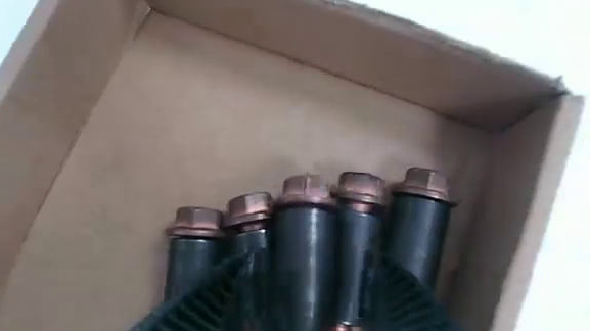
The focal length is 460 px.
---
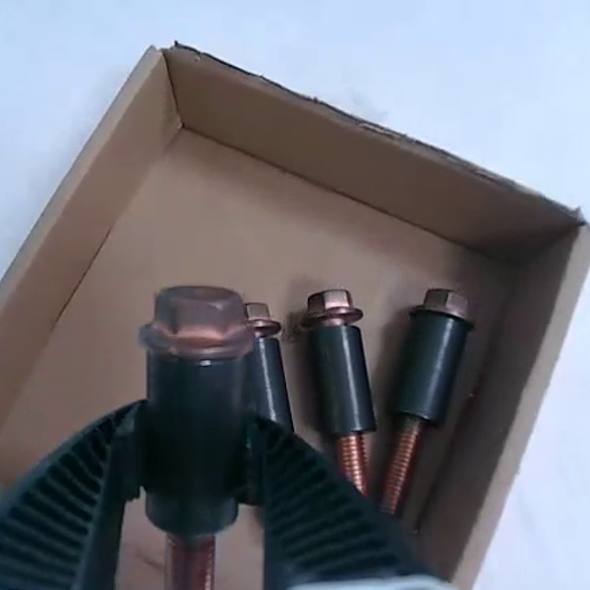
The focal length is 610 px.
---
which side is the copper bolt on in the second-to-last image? left
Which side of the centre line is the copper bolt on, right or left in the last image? left
